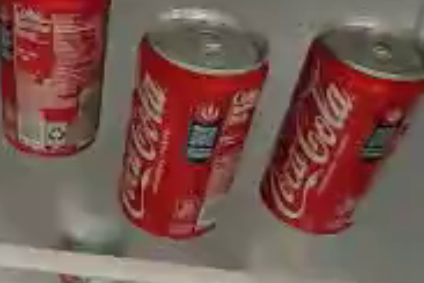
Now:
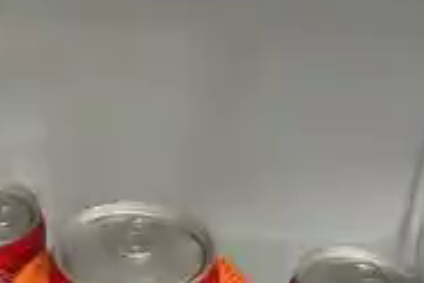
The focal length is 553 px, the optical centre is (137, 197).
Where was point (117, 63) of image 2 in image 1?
out of view
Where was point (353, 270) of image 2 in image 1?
[366, 33]
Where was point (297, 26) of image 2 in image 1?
out of view
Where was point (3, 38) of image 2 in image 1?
out of view
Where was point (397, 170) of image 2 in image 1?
out of view
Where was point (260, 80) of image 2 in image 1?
out of view
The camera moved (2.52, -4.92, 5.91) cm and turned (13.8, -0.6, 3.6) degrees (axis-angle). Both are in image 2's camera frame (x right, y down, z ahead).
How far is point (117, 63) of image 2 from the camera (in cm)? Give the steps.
In image 1: out of view, so can't triangulate
Depth by eye ≈ 37.5 cm
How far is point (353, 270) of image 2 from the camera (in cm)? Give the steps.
In image 1: (366, 33)
Lens distortion: small
With the camera's turn undone = (366, 33) rotated by (-13.8, 0.6, -3.6) degrees = (357, 157)
Parallax in y = 157 - 270 = -113 px
Pixels from centre = 157 - 197 = -40 px
Depth = (focal length * move down - pixels from centre * move ahead) / parallax = (553 * (-4.92) - (-40) * 5.91) / (-113) = (-2720.76 - (-236.4)) / (-113) = -2484.36 / (-113) = 22.0 cm
